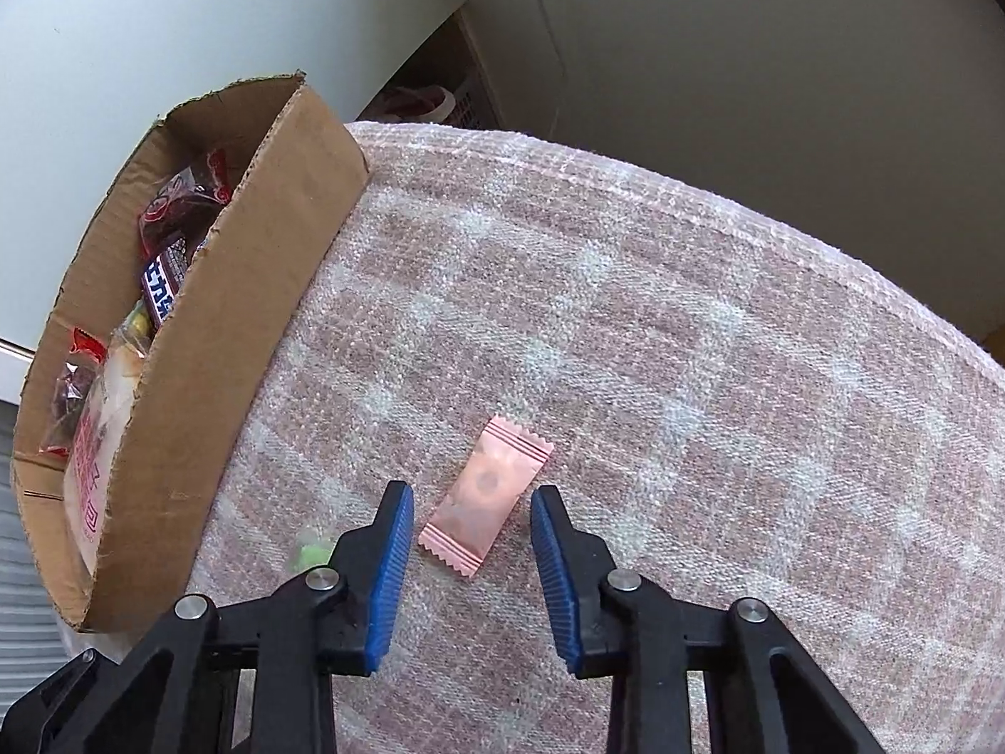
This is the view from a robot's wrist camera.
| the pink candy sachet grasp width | 2.0 cm. |
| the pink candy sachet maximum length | 5.0 cm. |
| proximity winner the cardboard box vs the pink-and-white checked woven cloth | The pink-and-white checked woven cloth. |
